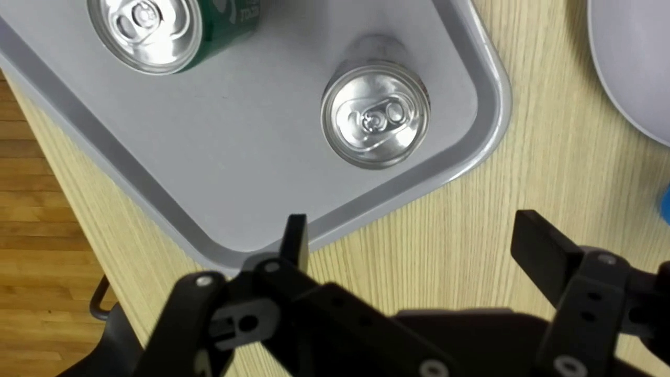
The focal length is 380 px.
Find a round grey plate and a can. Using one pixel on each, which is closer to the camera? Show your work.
Round grey plate: pixel (629, 24), depth ≈ 25.4 cm
Can: pixel (375, 101), depth ≈ 18.7 cm
Compare the depths: 18.7 < 25.4
Closer to the camera: can
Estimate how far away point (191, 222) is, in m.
0.352
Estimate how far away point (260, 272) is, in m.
0.109
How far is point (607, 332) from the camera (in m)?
0.077
